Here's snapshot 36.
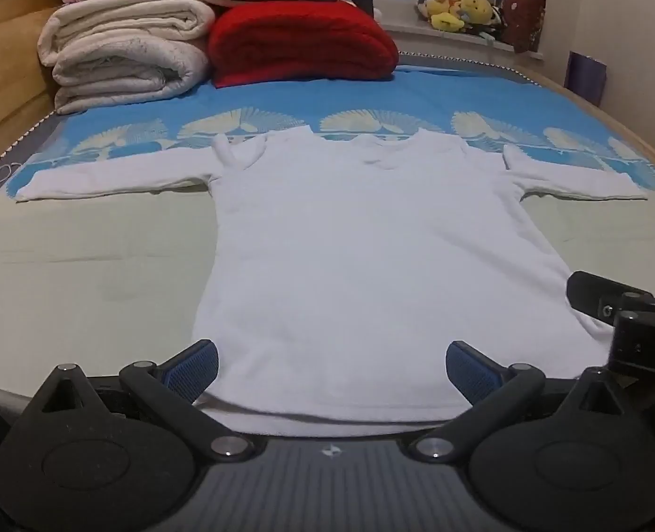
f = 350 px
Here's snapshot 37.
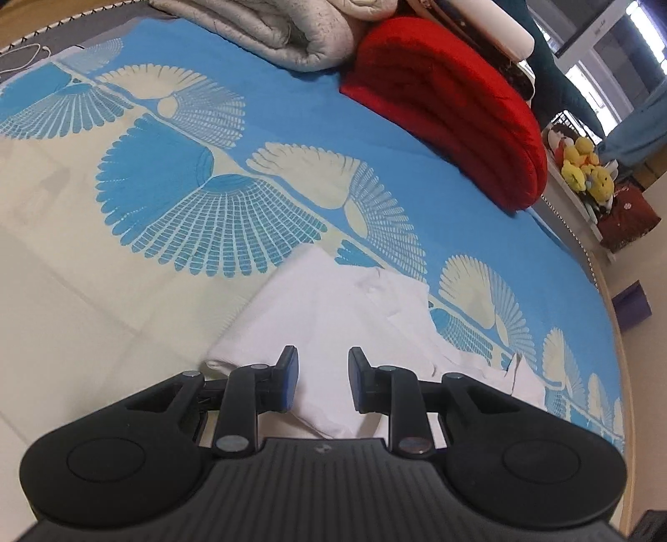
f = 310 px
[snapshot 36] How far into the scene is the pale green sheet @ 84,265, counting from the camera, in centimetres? 37.8
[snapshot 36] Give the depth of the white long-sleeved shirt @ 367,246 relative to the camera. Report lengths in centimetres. 40.8
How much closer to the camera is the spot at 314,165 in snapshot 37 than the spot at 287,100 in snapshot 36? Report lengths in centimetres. 40.8
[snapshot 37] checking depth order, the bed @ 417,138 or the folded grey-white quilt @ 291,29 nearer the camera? folded grey-white quilt
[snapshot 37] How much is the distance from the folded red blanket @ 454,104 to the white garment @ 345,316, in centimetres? 53.5
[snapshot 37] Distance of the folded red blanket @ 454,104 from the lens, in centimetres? 53.7
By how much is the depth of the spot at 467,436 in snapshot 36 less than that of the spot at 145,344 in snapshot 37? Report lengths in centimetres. 14.4
